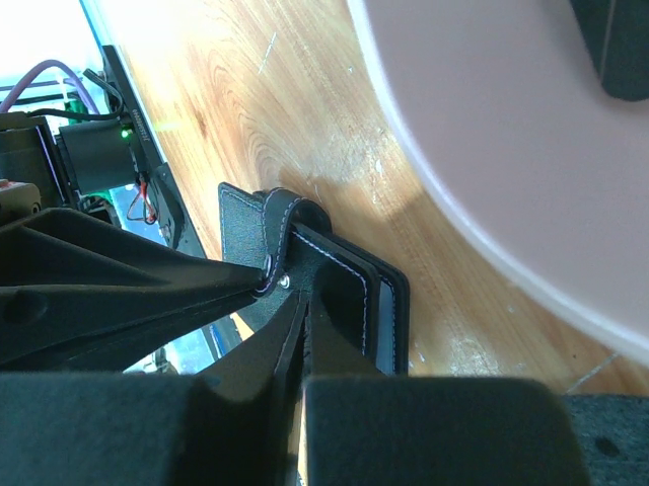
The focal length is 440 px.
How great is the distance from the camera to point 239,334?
0.329 m

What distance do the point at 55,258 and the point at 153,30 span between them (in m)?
0.204

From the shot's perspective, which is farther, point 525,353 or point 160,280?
point 160,280

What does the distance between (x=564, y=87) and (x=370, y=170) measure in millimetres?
76

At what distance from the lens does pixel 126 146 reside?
15.23 inches

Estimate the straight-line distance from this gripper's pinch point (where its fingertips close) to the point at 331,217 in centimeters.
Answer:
3.1

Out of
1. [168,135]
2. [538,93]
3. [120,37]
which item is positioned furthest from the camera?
[120,37]

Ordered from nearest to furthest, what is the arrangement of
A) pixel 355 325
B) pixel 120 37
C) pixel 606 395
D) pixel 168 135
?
pixel 606 395
pixel 355 325
pixel 168 135
pixel 120 37

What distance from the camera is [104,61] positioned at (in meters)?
0.424

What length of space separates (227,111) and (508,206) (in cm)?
19.0

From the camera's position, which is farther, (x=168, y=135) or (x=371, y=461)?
(x=168, y=135)

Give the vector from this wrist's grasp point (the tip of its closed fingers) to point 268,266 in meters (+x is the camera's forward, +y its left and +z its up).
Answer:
(0.011, 0.014, 0.010)

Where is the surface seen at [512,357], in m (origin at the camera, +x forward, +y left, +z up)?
(0.105, -0.045, -0.028)

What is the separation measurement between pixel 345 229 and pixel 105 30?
1.312 feet

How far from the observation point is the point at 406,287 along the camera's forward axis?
127mm

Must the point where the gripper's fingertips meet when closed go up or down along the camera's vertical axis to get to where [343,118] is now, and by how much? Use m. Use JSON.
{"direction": "up", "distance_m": 0.057}

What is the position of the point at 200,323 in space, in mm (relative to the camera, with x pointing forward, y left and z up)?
(147, 42, -27)

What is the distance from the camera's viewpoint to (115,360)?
126 mm

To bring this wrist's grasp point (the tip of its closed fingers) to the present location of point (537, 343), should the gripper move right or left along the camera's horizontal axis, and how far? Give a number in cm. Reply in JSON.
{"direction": "right", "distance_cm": 5.4}

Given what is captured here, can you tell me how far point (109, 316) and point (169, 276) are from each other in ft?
0.098

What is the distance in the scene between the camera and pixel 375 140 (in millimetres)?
123

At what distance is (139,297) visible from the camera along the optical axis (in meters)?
0.128

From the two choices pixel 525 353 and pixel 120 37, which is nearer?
pixel 525 353

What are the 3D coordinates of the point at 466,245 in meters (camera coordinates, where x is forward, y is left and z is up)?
(0.106, -0.035, -0.001)

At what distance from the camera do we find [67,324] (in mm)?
113

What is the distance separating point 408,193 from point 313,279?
0.045 metres

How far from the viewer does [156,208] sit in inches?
16.41
